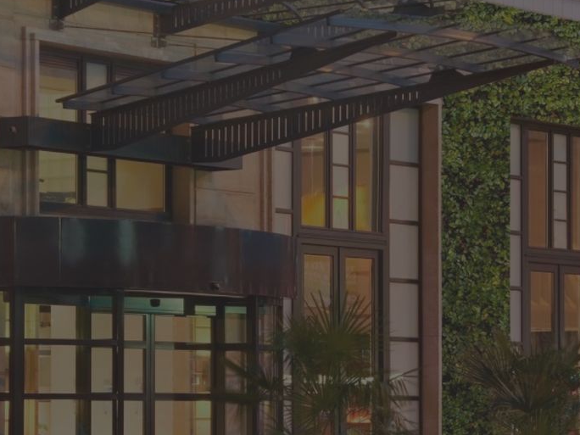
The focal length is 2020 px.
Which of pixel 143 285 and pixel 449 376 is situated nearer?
pixel 143 285

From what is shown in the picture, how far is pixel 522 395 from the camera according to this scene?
23053mm

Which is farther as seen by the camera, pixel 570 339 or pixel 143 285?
pixel 570 339

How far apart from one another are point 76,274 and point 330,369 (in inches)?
126

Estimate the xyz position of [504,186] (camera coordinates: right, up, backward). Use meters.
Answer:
(3.05, 0.45, -28.93)

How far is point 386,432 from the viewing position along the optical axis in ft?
66.6

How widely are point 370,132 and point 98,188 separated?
16.5 feet

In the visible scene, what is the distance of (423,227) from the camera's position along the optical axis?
28.0 metres

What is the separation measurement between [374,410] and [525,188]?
9.99 metres

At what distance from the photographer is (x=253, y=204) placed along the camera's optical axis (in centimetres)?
2515

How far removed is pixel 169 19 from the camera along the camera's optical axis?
2372cm

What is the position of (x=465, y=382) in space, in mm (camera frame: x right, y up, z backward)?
(2430, -2295, -28142)

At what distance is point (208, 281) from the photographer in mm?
23077

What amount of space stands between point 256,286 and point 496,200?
20.3ft

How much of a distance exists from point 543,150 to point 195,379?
331 inches

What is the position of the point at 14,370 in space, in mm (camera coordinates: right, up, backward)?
(-2935, -1637, -21533)

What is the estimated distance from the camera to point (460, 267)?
28240mm

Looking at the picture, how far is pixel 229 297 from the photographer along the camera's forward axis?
23.9 meters

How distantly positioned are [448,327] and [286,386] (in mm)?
7502

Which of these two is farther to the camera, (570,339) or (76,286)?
(570,339)

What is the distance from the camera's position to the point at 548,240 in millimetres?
30068
